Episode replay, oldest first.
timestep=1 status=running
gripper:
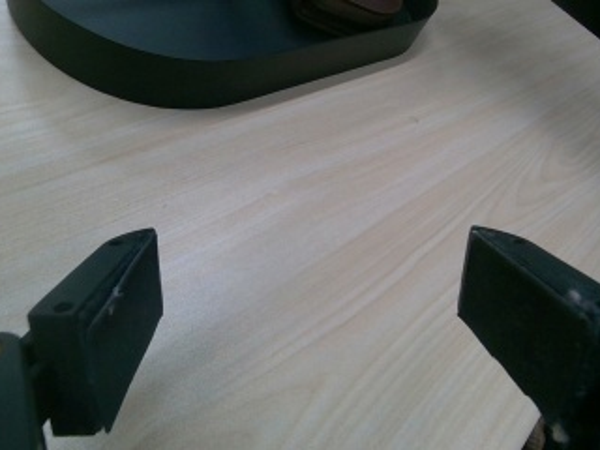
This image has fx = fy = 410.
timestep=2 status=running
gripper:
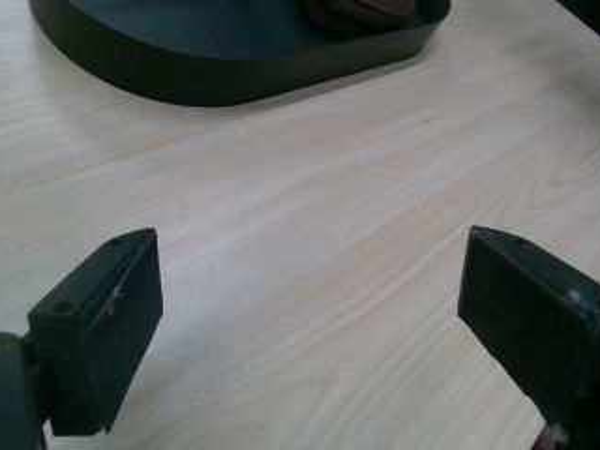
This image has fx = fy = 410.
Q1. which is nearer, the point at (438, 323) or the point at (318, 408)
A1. the point at (318, 408)

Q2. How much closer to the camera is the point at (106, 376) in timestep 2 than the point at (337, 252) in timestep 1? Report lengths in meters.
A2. 0.120m

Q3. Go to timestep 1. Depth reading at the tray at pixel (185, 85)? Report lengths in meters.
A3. 0.183m

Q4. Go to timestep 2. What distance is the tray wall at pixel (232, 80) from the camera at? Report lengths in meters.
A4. 0.191m

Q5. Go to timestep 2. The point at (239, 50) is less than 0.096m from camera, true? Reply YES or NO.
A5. NO

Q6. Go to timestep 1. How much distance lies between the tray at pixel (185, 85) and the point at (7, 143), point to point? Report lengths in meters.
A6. 0.077m

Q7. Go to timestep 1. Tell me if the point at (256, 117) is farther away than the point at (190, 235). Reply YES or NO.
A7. YES

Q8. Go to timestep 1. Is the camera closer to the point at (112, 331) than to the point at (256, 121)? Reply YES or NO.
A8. YES

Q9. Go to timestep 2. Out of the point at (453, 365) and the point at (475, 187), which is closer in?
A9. the point at (453, 365)

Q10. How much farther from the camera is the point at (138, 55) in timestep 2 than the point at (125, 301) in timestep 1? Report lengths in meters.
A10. 0.093m

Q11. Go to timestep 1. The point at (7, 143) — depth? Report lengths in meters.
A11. 0.152m

